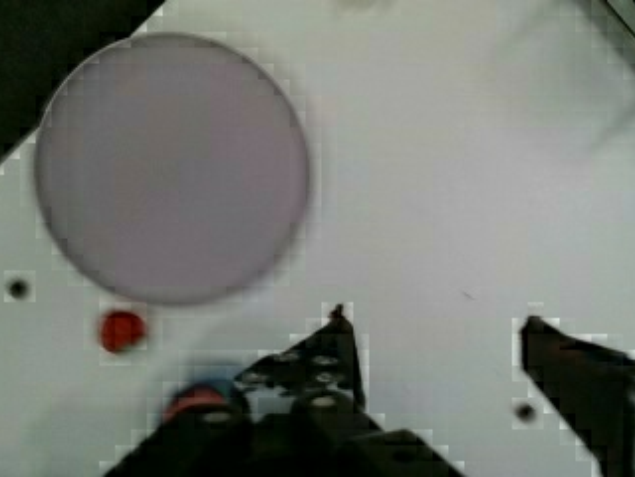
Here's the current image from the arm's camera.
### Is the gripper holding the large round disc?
No, it isn't.

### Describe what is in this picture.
A dark gripper is open over a white surface with a large pale round disc, a small red round object and a partly hidden red and blue item.

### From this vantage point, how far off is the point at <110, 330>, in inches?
20.1

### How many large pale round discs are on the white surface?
There is one large pale disc.

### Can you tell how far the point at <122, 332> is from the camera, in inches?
20.1

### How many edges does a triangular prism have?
A triangular prism has nine edges.

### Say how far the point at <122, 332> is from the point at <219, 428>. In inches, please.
17.3

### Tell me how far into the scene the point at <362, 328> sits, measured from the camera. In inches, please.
20.2

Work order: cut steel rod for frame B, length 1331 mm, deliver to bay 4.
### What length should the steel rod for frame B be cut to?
The rod should be cut to 1331 mm.

